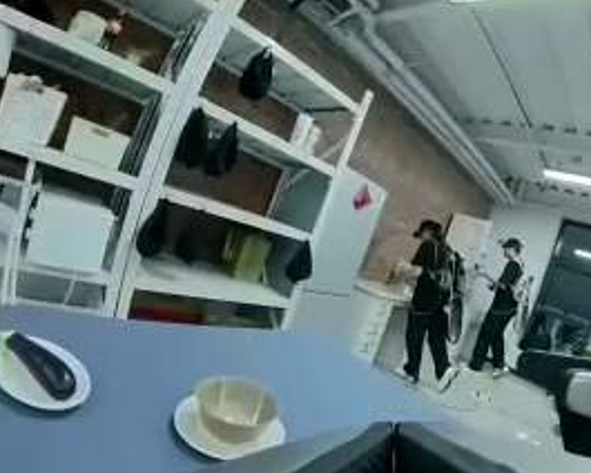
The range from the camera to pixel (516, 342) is 13.0 ft.
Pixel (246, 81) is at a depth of 5.1 ft.
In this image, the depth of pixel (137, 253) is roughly 4.8 ft.
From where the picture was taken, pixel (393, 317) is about 9.9 ft away.
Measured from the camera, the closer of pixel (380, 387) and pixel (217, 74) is pixel (380, 387).
